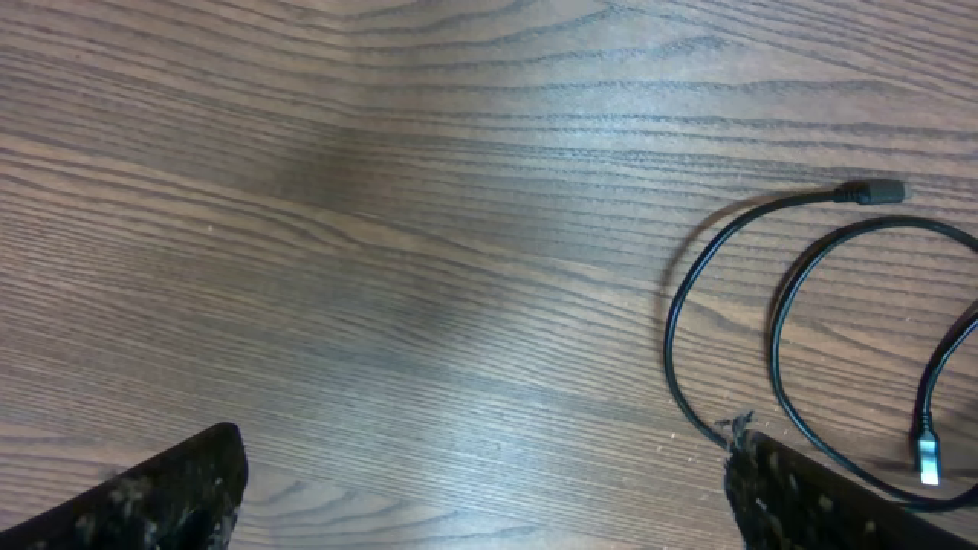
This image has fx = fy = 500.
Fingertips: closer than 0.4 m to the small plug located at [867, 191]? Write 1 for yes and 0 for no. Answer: 1
